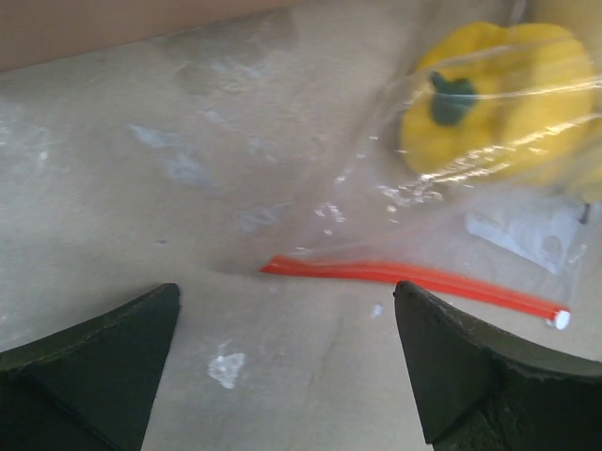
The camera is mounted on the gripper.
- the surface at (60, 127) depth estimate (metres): 0.127
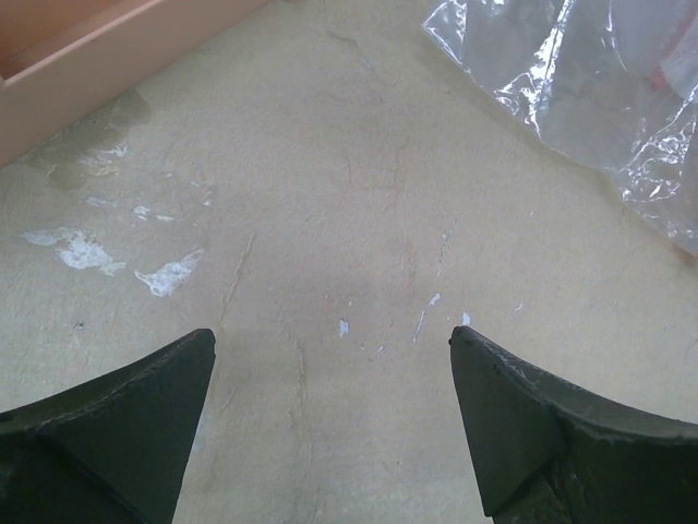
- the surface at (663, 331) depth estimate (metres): 0.281
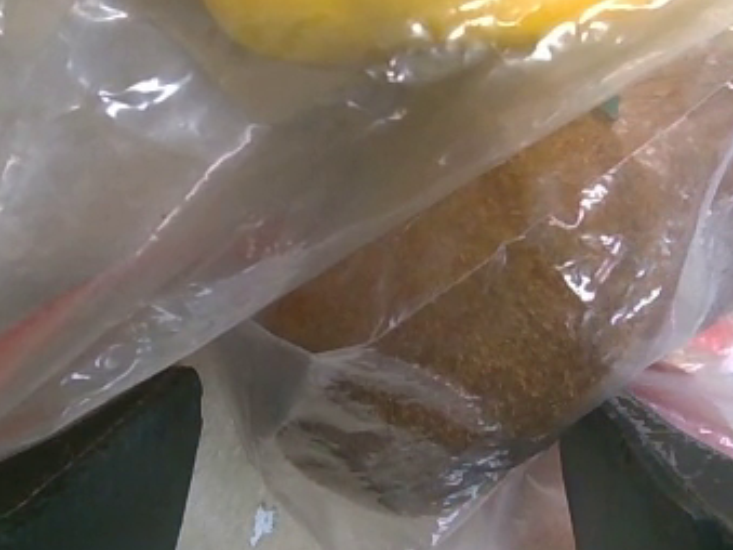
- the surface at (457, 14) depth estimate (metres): 0.110
